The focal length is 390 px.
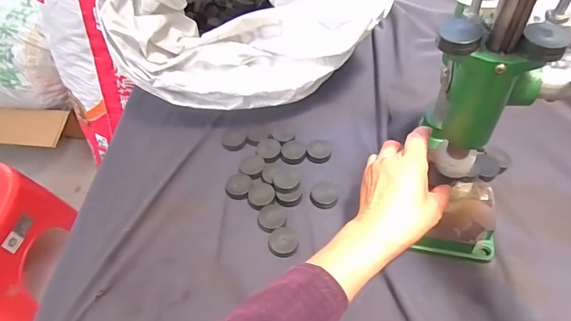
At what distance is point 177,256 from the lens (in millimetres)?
447

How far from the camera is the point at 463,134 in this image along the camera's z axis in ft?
1.17

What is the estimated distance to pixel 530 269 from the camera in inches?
16.25

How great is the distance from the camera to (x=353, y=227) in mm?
365

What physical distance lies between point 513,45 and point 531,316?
26.8cm

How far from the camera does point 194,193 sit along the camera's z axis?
49.6cm

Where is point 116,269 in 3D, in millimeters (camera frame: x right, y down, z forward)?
(-190, 123, 441)

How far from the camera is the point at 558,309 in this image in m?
0.39

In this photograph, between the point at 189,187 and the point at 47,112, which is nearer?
the point at 189,187

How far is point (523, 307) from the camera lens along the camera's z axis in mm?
387

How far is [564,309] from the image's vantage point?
38.6 cm

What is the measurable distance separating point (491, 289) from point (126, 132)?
0.51 m

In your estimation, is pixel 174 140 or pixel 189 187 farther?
pixel 174 140

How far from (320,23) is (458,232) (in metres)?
0.31

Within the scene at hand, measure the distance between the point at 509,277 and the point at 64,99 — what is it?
1.23m

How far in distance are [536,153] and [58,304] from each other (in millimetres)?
609

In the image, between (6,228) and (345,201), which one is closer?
(345,201)

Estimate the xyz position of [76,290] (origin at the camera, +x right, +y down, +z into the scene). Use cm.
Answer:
(-22.7, 14.0, 42.7)

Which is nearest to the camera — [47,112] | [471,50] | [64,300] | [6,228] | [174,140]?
[471,50]

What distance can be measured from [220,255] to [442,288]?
0.24m

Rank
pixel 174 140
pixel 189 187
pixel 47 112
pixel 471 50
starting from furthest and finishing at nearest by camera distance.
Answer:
1. pixel 47 112
2. pixel 174 140
3. pixel 189 187
4. pixel 471 50

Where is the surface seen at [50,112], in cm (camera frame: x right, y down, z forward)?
(-72.2, -14.8, 119.9)

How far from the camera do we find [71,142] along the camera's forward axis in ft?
4.10
